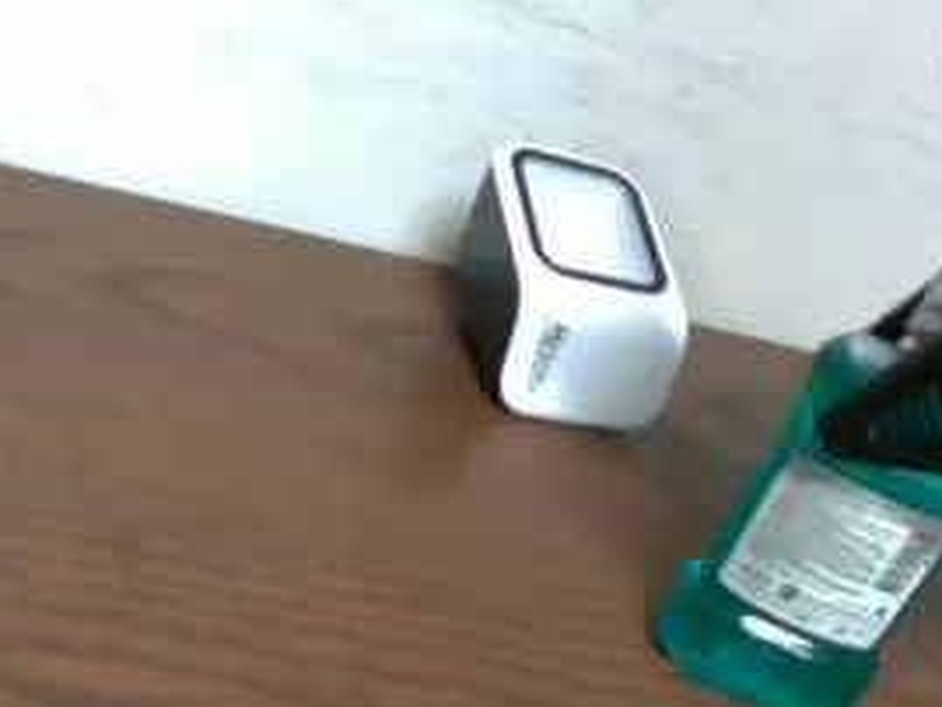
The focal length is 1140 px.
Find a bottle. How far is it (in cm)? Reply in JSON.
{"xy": [845, 530], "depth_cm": 35.5}
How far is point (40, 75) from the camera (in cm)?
50.8
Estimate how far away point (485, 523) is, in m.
0.438
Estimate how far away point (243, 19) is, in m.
0.515
